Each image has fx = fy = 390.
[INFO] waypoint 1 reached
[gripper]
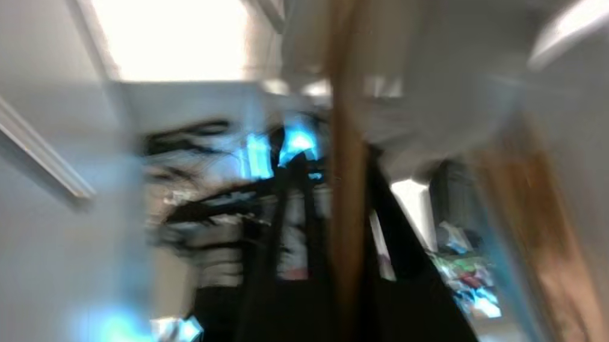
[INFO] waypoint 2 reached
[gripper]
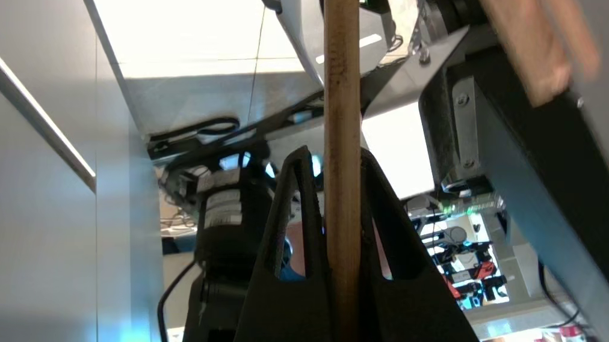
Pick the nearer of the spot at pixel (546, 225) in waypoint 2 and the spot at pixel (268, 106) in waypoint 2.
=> The spot at pixel (546, 225) in waypoint 2 is in front.
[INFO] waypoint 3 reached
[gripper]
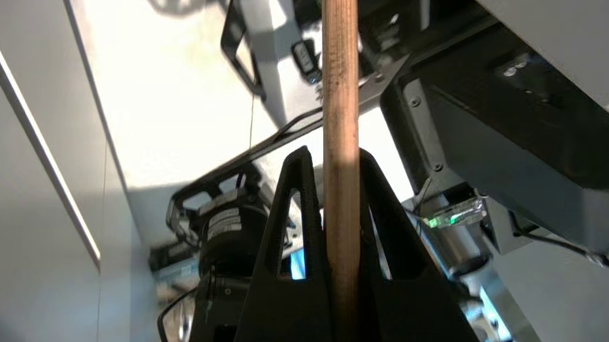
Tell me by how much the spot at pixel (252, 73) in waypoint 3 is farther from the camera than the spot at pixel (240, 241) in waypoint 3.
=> By about 37.7 cm.
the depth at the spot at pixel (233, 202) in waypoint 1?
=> Around 38.1 cm.
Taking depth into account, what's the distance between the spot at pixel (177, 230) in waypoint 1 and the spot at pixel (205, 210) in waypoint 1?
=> 4.1 cm or so.
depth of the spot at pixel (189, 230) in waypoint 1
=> 39.8 cm from the camera.
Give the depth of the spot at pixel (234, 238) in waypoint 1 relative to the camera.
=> Looks like 38.3 cm.
